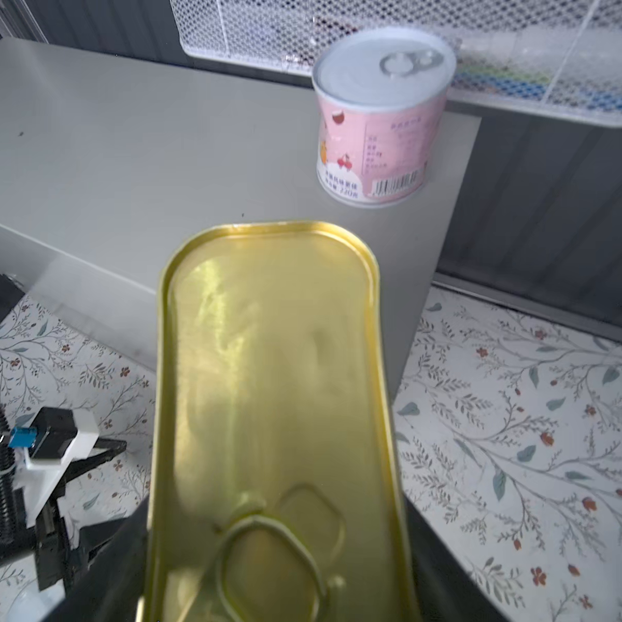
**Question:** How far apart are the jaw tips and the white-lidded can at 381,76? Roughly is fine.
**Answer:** 20 centimetres

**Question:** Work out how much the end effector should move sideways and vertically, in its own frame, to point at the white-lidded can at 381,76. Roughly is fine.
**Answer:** right 6 centimetres, up 11 centimetres

